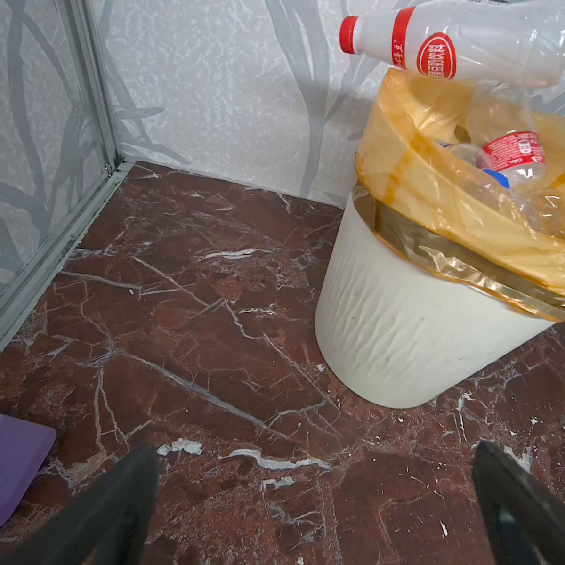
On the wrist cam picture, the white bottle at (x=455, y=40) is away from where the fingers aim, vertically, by 13.1cm up.
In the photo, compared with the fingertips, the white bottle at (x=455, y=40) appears higher.
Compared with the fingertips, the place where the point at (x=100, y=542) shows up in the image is lower.
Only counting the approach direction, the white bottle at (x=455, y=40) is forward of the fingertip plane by 22.4cm.
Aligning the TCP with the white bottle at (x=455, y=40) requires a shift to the right.
